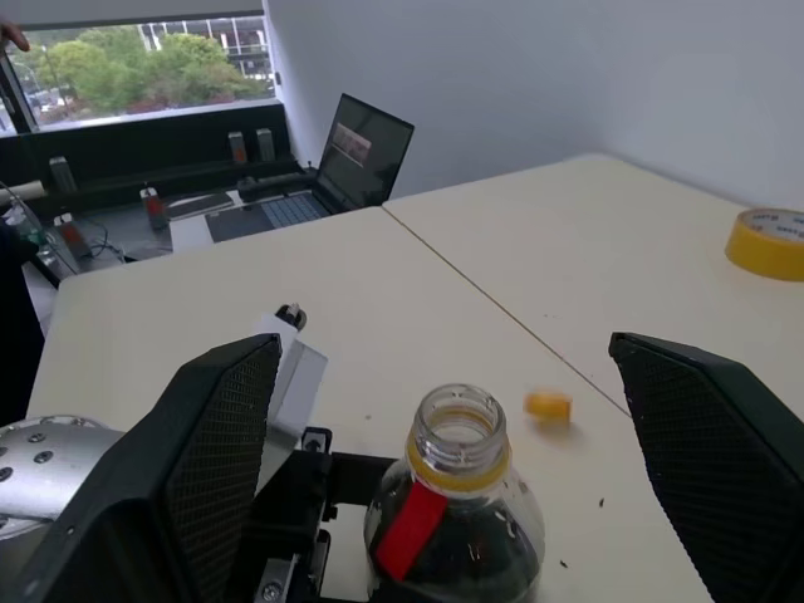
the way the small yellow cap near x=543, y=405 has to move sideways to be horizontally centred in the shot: left.
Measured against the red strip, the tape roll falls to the right in the image.
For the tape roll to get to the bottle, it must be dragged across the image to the left.
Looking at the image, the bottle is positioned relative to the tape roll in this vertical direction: down.
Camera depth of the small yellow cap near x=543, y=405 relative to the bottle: farther.
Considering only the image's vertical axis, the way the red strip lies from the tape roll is down.
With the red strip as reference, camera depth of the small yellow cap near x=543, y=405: farther.
